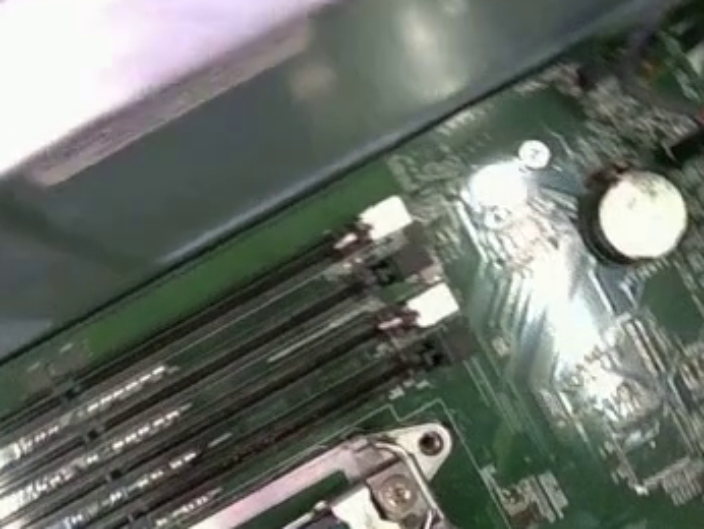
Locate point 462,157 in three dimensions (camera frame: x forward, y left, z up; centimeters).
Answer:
(19.2, -2.5, 2.4)

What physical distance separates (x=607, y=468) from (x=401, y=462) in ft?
0.163

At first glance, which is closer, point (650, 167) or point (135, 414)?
point (135, 414)

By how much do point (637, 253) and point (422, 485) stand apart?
0.071 m

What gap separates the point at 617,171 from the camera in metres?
0.195

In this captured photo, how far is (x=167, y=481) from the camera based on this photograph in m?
0.177

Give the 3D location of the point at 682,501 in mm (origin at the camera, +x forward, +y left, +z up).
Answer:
(193, -78, -56)

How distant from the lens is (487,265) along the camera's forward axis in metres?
0.191

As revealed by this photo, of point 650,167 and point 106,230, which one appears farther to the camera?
point 650,167

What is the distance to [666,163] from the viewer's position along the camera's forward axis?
19.8 centimetres

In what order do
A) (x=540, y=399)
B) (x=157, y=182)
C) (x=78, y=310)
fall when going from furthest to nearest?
(x=540, y=399)
(x=78, y=310)
(x=157, y=182)

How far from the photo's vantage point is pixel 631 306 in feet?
0.640

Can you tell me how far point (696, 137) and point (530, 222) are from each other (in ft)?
0.139

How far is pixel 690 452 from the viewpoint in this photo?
0.637 ft

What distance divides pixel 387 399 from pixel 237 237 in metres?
0.051

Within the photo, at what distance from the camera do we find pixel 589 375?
0.631ft

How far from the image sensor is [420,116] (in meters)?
0.179

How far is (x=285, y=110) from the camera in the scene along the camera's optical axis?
10.6 centimetres

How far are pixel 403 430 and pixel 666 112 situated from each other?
9.6 cm

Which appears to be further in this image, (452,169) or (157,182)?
(452,169)

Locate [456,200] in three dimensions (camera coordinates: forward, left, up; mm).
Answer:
(192, -24, 14)

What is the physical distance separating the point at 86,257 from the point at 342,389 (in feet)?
0.251

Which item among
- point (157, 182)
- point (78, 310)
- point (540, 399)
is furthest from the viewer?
point (540, 399)
